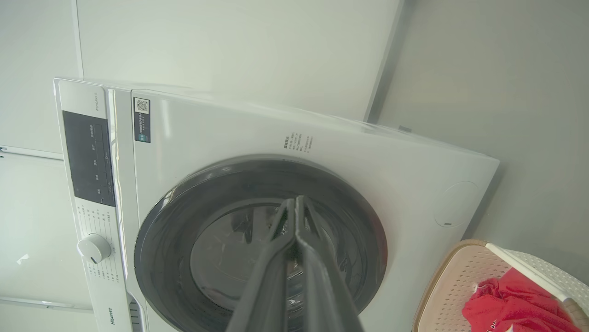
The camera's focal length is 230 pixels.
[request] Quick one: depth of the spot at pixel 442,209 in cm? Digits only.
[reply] 47.0
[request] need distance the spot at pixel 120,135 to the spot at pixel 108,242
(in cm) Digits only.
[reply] 22.7
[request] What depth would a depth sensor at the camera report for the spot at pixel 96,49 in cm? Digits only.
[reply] 82.2
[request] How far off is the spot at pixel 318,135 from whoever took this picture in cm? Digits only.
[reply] 36.9
